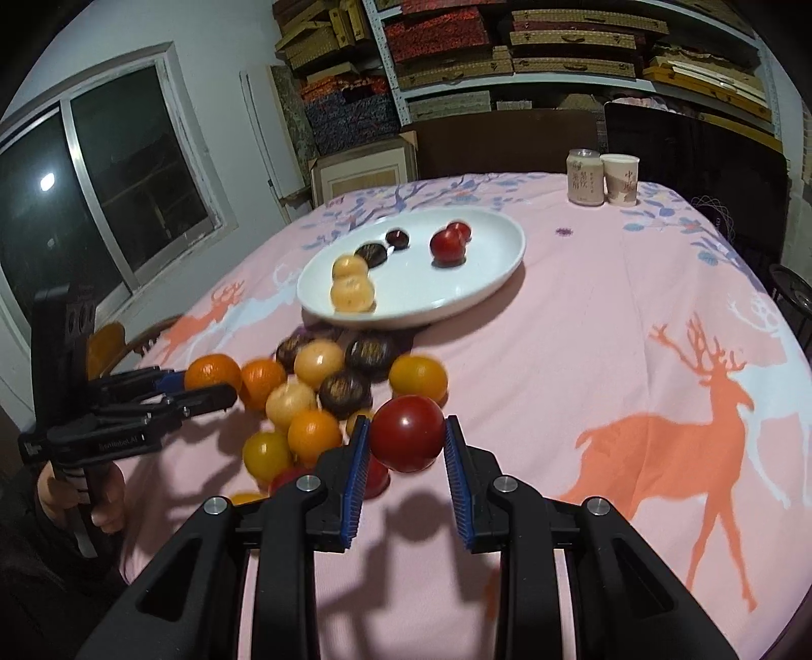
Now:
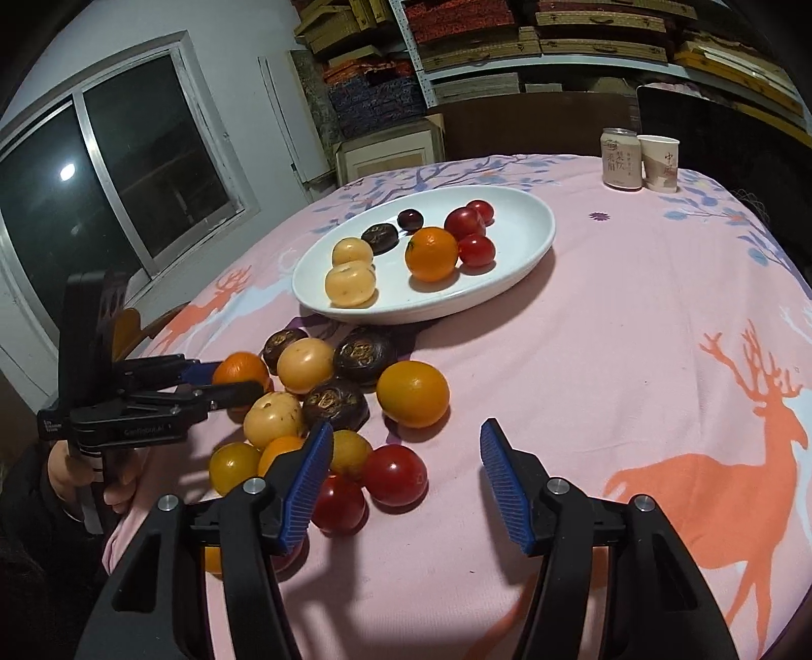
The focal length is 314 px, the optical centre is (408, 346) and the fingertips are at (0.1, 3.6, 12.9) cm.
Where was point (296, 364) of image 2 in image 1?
[312, 364]
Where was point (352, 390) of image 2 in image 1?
[360, 383]
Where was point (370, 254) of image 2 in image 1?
[365, 269]
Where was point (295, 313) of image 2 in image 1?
[298, 322]
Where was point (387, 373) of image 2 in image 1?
[396, 365]
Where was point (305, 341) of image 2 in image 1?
[317, 344]
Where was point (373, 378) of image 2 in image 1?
[383, 371]
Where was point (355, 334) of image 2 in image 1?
[363, 336]
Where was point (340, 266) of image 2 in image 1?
[342, 279]
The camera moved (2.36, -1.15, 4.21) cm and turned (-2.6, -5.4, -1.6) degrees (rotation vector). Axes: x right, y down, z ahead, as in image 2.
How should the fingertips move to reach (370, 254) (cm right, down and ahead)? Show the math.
In image 1: (365, 269)
Lens distortion: small
Corrected for the turn = (365, 269) rotated by (2.6, 5.4, 1.6) degrees = (397, 254)
Parallax in x = 397 − 370 = 27 px
Pixels from centre = 397 − 408 = -11 px
Depth = (focal length × move right − pixels from centre × move ahead) / parallax = (314 × 2.36 − (-11) × 4.21) / 27 = (741.04 − (-46.31)) / 27 = 787.35 / 27 = 29.2 cm
Right of the camera ≈ -3.7 cm
Down from the camera ≈ -8.8 cm
From the fingertips = (right, down, depth) − fingertips = (-3.7, -8.8, 29.2) − (0.1, 3.6, 12.9) = (-3.8, -12.4, 16.3) cm
Between the fingers? no
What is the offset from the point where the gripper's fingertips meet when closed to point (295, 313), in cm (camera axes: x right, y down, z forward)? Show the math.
In image 1: (298, 322)
Lens distortion: small
Corrected for the turn = (298, 322) rotated by (2.6, 5.4, 1.6) degrees = (331, 306)
Parallax in x = 331 − 295 = 36 px
Pixels from centre = 331 − 408 = -77 px
Depth = (focal length × move right − pixels from centre × move ahead) / parallax = (314 × 2.36 − (-77) × 4.21) / 36 = (741.04 − (-324.17)) / 36 = 1065.21 / 36 = 29.6 cm
Right of the camera ≈ -11.3 cm
Down from the camera ≈ -3.2 cm
From the fingertips = (right, down, depth) − fingertips = (-11.3, -3.2, 29.6) − (0.1, 3.6, 12.9) = (-11.4, -6.8, 16.7) cm
Between the fingers? no
